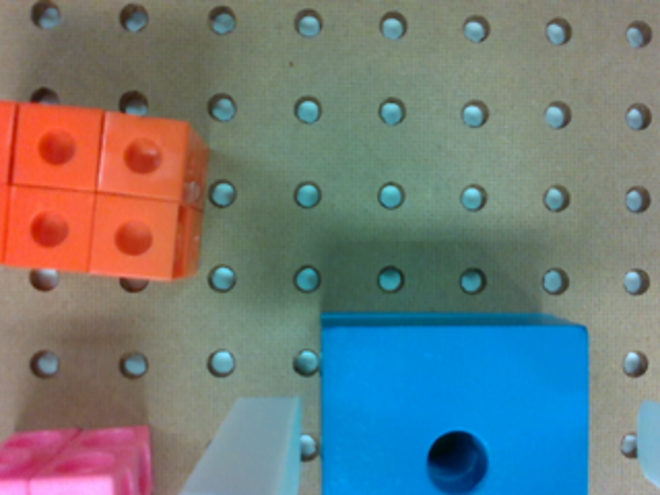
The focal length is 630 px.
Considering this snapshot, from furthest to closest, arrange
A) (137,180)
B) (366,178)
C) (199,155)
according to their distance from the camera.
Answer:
(366,178) > (199,155) > (137,180)

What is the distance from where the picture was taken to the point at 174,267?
0.15 meters

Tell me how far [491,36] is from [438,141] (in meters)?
0.04

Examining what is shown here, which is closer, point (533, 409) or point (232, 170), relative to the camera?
point (533, 409)

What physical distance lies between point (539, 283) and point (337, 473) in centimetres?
8.4

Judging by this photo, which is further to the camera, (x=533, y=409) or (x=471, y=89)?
(x=471, y=89)

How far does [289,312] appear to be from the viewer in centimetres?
18.9

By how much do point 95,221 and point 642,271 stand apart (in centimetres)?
15.9

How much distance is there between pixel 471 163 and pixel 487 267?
1.25 inches

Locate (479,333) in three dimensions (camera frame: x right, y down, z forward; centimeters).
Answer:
(3.8, 2.2, 16.2)

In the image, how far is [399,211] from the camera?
19.1 cm

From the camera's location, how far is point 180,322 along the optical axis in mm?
187

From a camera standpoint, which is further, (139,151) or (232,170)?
(232,170)

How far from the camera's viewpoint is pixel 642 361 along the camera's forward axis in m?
0.20

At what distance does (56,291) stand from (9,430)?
42 mm

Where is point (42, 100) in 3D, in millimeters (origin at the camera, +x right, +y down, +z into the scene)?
(-85, -43, 187)

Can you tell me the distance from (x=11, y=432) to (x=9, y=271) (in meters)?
0.05

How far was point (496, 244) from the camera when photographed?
19.3 centimetres

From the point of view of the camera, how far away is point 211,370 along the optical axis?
7.45 inches

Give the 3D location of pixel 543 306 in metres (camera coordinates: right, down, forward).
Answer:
(0.065, 0.018, 0.194)

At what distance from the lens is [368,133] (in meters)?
0.19

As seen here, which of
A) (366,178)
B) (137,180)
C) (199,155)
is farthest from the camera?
(366,178)

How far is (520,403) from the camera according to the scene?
6.44 inches
